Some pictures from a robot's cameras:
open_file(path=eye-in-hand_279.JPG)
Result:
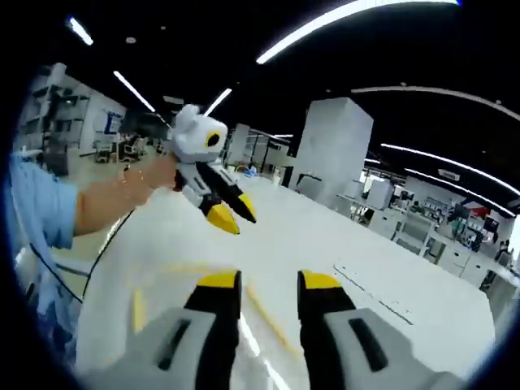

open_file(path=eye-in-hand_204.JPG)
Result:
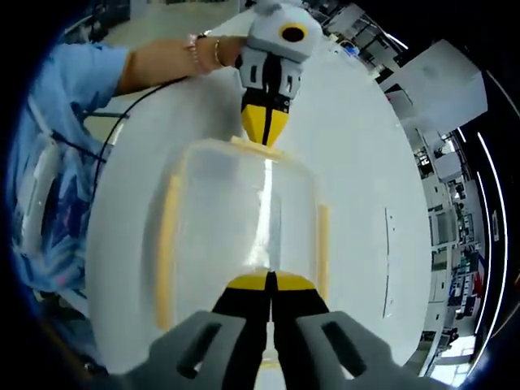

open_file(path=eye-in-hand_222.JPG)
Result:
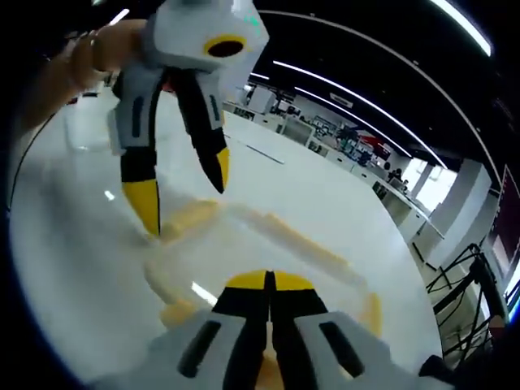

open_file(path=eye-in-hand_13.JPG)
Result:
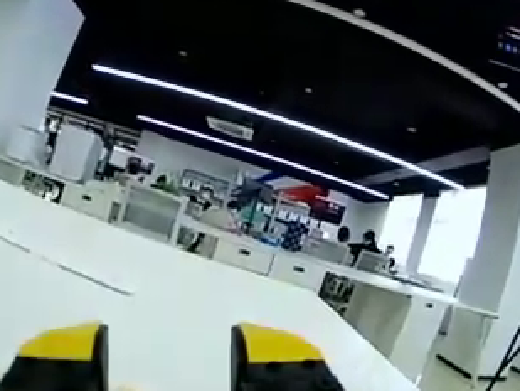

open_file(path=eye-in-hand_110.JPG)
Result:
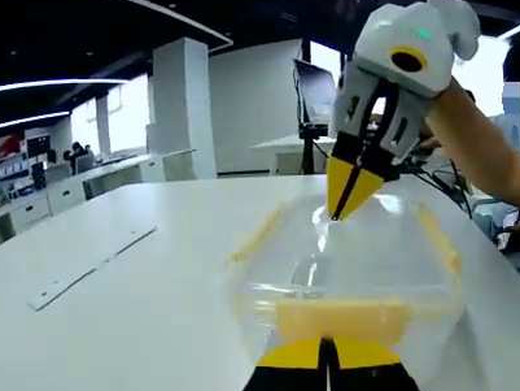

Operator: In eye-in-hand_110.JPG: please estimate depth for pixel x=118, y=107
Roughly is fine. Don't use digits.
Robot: seventeen feet
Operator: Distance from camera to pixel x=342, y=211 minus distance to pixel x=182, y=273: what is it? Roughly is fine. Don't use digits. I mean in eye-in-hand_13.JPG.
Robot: fifteen feet
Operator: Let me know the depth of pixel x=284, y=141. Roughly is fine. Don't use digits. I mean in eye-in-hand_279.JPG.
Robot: seventeen feet
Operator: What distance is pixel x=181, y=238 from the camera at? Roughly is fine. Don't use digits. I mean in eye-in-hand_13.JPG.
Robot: nine feet
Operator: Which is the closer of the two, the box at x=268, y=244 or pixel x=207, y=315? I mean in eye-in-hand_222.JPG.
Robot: pixel x=207, y=315
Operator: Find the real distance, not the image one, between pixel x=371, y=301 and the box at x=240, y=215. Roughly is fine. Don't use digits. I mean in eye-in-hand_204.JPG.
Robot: one foot
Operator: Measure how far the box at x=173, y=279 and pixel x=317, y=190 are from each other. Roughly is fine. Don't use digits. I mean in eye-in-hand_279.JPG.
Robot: seven feet
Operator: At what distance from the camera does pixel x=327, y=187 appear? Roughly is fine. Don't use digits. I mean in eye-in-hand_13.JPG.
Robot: seventeen feet
